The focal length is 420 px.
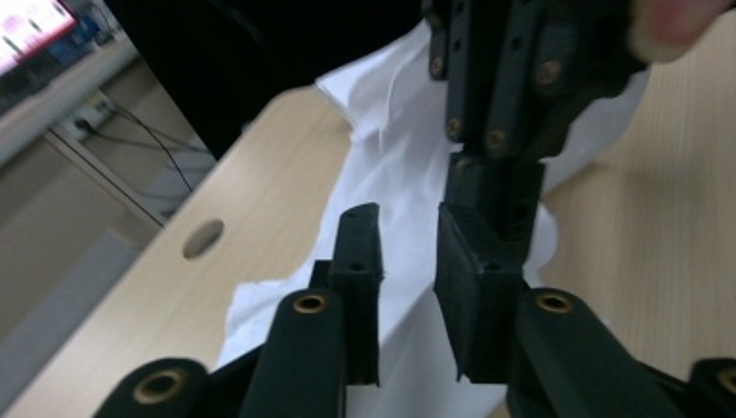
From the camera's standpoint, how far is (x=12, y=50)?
150.0 cm

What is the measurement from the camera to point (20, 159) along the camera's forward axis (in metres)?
1.253

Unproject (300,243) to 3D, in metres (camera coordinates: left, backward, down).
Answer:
(0.055, -0.335, 0.028)

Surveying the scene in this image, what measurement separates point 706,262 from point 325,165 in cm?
29.6

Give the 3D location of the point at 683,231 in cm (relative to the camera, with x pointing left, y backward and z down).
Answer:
(-15.9, -20.5, 1.2)

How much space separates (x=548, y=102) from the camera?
0.086 metres

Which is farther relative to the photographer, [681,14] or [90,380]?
[90,380]

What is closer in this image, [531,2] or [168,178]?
[531,2]

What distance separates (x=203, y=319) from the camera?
1.069ft

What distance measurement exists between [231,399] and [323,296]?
0.070ft

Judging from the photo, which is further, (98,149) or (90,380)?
(98,149)

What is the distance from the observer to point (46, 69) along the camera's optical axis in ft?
5.186

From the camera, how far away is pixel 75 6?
1.627m

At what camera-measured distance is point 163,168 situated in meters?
1.571

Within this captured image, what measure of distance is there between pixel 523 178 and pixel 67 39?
2.050 meters

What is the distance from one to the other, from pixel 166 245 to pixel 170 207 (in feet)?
4.404

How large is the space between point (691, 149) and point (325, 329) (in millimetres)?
261

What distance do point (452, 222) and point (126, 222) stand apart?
5.533ft

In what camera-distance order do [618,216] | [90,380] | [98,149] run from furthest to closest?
[98,149], [90,380], [618,216]

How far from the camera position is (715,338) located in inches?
6.67

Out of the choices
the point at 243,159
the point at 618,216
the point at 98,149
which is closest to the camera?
the point at 618,216

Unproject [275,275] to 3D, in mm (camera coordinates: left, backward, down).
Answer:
(71, -322, 52)

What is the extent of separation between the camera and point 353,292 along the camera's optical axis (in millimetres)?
77
